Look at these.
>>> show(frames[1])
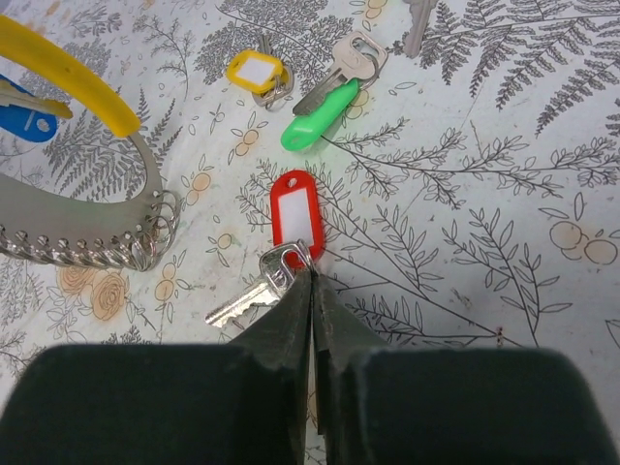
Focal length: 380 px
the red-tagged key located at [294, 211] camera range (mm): 168
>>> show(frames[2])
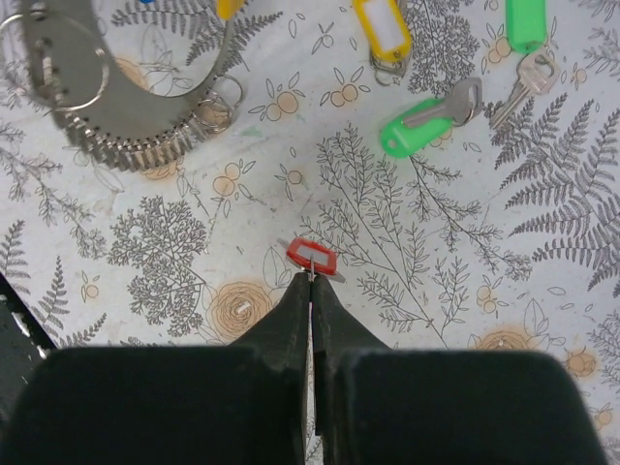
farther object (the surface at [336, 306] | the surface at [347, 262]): surface at [347, 262]
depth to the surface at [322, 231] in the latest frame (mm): 228
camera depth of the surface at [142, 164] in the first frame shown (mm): 235
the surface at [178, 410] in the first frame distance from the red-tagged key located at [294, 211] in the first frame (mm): 139
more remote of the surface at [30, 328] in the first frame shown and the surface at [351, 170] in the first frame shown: surface at [30, 328] in the first frame shown
